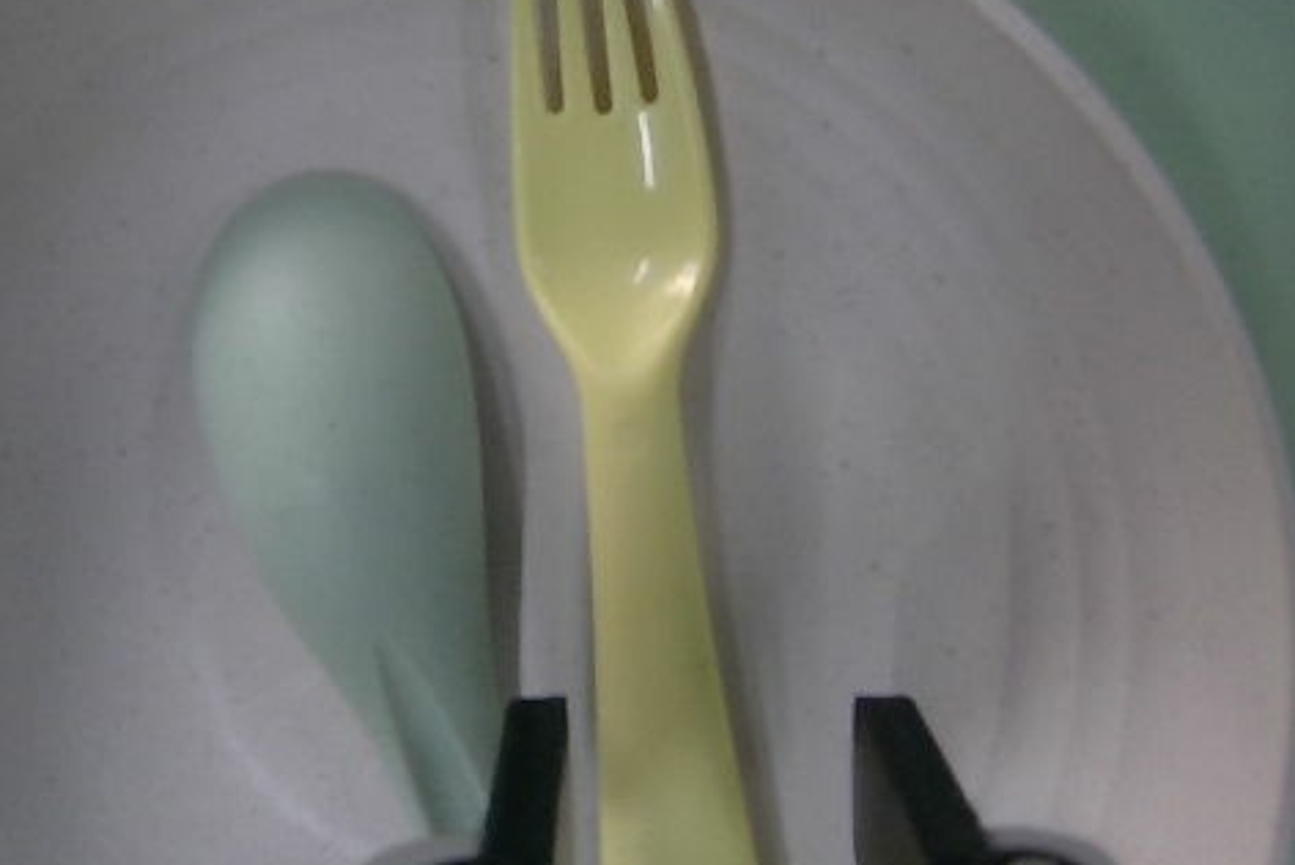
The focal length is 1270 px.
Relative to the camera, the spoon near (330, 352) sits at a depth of 15 centimeters.
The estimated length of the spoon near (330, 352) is 7 centimeters.
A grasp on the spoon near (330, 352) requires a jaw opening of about 3 centimeters.
